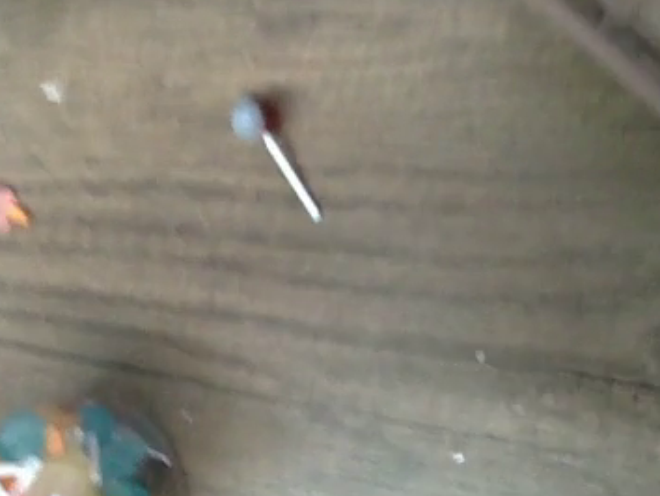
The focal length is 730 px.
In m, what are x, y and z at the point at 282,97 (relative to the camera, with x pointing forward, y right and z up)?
(0.228, -0.015, 0.046)

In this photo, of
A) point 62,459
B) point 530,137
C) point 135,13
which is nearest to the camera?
point 62,459

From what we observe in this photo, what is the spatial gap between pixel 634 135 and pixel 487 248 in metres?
0.046

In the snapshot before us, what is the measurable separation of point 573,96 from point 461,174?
3.4 centimetres

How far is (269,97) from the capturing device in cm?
22.9

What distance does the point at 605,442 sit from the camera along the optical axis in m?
0.185

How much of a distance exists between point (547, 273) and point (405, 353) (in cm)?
4.3

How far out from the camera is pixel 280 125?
0.227 m

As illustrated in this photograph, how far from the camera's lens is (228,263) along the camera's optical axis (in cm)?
22.5

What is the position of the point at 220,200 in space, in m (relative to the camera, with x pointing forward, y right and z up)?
(0.229, -0.035, 0.015)

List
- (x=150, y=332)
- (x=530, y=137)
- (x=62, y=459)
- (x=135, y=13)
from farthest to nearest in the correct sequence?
(x=135, y=13) → (x=150, y=332) → (x=530, y=137) → (x=62, y=459)

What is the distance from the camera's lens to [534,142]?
0.663ft

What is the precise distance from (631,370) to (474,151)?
0.229 ft

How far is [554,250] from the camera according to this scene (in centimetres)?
19.6

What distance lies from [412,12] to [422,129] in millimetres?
35

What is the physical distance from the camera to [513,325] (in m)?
0.196

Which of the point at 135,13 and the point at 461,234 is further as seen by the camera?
the point at 135,13

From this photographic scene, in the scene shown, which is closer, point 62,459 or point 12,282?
point 62,459

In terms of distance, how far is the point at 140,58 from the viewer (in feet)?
0.812

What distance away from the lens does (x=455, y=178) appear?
20.7cm

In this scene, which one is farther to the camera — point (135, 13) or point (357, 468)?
point (135, 13)

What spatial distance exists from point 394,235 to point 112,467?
0.339 feet

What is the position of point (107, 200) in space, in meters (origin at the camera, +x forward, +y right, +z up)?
(0.243, -0.076, 0.016)
